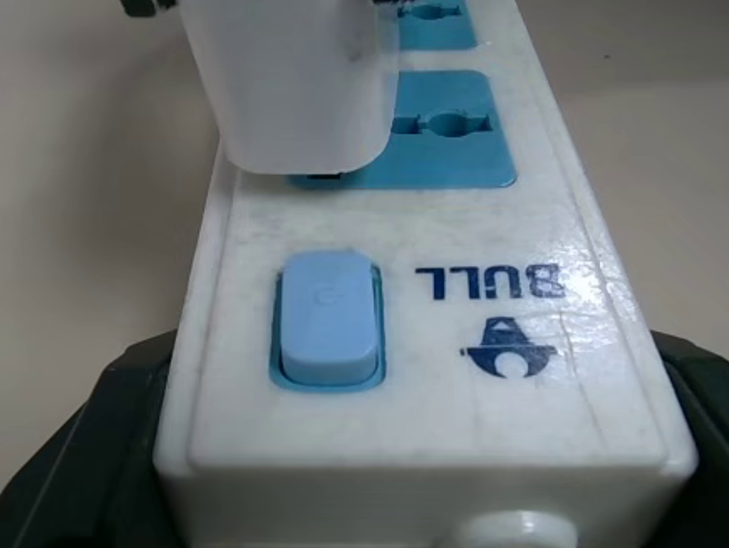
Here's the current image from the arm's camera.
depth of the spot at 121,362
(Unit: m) Maybe 0.081 m.
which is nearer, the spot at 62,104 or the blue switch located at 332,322 I'd say the blue switch located at 332,322.
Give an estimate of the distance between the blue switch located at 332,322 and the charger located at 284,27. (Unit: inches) Approximately 1.3 in.
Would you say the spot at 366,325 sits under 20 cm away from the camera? Yes.
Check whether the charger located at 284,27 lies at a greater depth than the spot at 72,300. No.
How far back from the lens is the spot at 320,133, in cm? Around 8.6 cm.
